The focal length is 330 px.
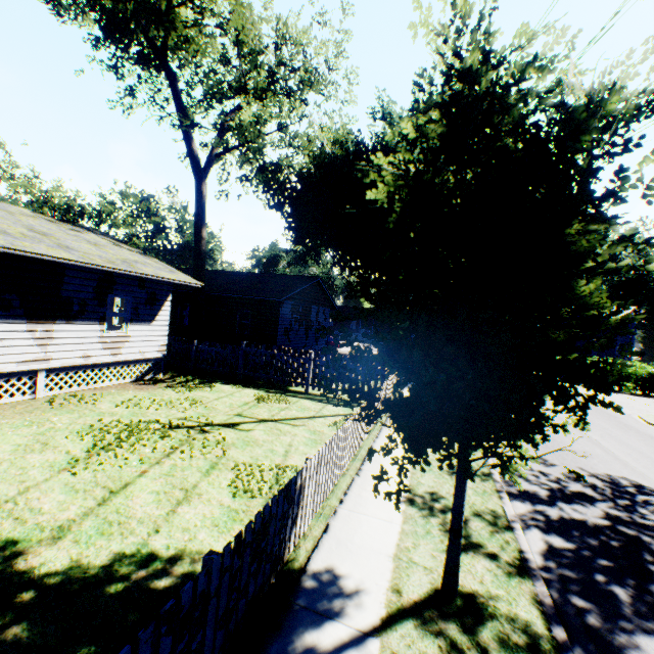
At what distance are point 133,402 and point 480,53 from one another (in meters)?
12.7

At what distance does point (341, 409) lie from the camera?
43.3ft

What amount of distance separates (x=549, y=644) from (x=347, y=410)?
9.52 meters

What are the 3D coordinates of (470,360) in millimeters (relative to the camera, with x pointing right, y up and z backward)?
(1467, -339, -3342)

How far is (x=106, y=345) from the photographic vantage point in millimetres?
12594

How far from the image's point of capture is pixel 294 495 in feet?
15.8

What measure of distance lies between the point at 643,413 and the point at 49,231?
30559 millimetres

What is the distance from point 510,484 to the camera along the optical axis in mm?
8078

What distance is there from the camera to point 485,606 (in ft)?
13.9

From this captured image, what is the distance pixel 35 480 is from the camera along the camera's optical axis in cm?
611

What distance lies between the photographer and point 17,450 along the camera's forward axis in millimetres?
7176

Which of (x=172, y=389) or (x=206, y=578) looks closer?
(x=206, y=578)

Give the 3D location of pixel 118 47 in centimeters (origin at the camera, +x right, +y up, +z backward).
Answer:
(-1296, 1733, -2028)

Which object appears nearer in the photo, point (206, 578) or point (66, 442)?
point (206, 578)

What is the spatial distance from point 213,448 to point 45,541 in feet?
12.2

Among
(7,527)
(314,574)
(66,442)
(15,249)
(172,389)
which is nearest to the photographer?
(314,574)

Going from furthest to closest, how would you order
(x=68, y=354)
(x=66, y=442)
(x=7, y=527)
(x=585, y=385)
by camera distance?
(x=68, y=354), (x=66, y=442), (x=7, y=527), (x=585, y=385)

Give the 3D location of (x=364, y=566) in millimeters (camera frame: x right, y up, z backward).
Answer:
(538, -3455, -4715)

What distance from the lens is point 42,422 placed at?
28.8ft

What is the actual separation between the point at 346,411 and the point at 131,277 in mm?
10248

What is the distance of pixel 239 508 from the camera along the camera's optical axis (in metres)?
5.93

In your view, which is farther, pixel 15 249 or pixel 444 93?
pixel 15 249

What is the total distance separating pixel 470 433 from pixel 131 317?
45.5 ft
